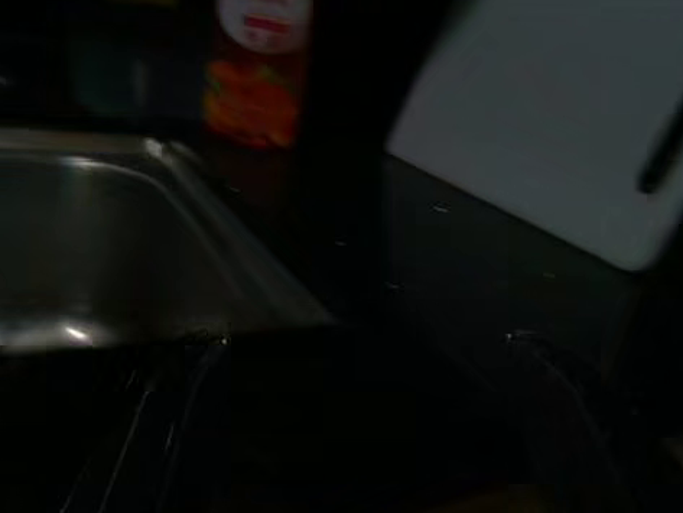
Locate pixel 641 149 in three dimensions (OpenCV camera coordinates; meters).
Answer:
(0.219, -0.078, 0.433)

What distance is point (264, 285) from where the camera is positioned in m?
0.349

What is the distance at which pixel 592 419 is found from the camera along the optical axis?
0.265ft

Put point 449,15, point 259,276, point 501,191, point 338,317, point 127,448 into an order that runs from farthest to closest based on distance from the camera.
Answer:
point 449,15 → point 501,191 → point 259,276 → point 338,317 → point 127,448

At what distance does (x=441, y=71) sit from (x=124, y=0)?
0.307 meters

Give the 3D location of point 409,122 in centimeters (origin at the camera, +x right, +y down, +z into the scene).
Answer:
(7.0, -14.2, 61.8)

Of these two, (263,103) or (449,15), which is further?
(449,15)

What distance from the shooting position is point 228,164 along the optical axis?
49.1cm

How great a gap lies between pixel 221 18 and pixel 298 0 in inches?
2.73

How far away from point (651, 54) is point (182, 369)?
1.522 feet

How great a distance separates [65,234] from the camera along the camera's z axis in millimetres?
545

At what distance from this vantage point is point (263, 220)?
15.69 inches

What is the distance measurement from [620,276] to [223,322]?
10.87 inches

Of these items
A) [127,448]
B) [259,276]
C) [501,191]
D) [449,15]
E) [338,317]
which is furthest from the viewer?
[449,15]

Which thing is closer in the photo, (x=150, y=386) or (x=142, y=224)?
(x=150, y=386)

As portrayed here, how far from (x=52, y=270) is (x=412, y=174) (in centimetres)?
36.0

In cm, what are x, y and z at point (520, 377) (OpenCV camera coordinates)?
(3.1, 2.1, 10.2)

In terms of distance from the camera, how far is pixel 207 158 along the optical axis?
50.0 centimetres

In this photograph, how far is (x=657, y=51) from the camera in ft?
1.437

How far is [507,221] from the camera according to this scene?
48.2 centimetres

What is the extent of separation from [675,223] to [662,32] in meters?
0.144

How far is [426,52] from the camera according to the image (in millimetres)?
616
